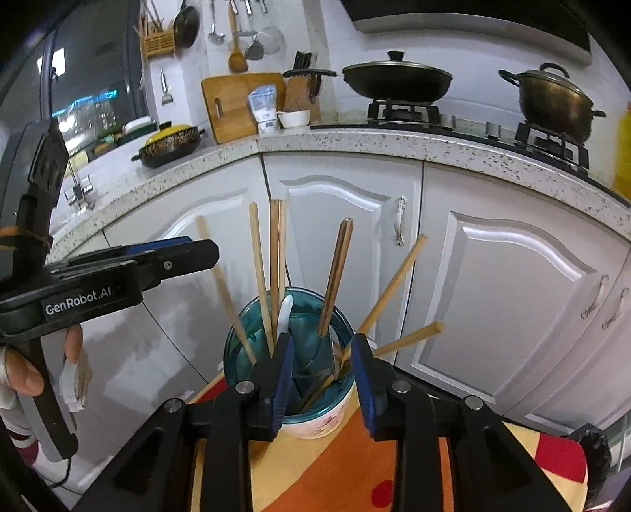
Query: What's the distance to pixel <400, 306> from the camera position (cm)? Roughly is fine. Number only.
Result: 60
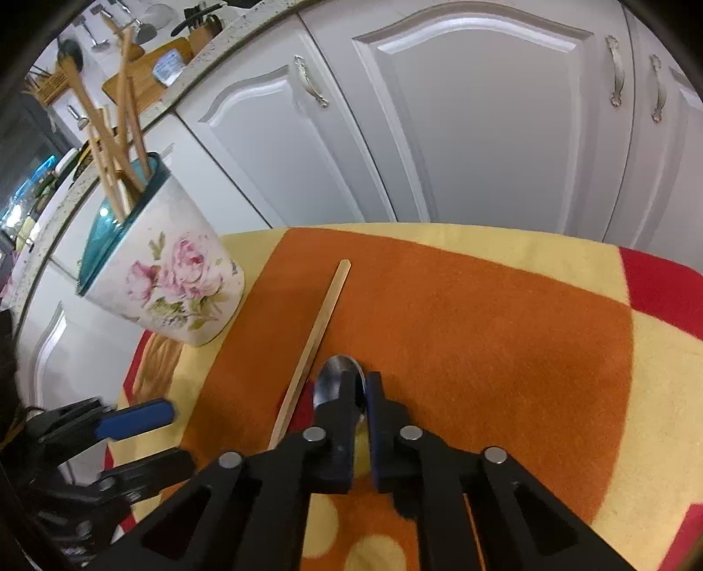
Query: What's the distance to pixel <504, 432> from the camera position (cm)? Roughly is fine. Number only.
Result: 10
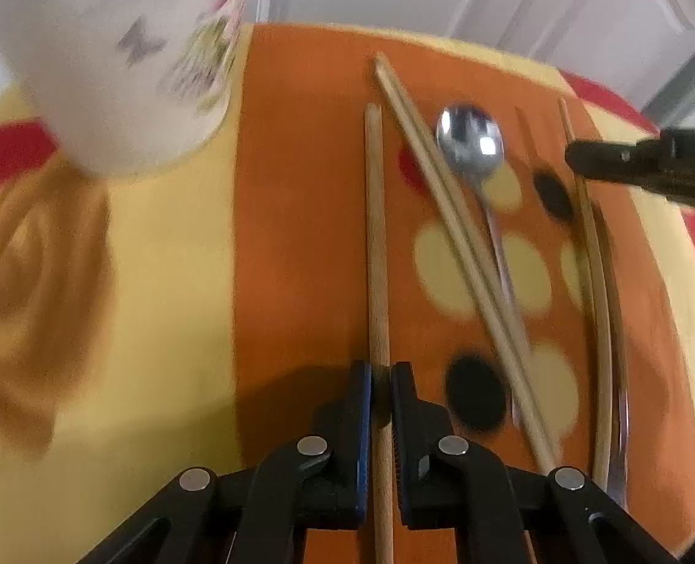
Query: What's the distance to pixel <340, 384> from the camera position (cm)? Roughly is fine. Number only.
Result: 13
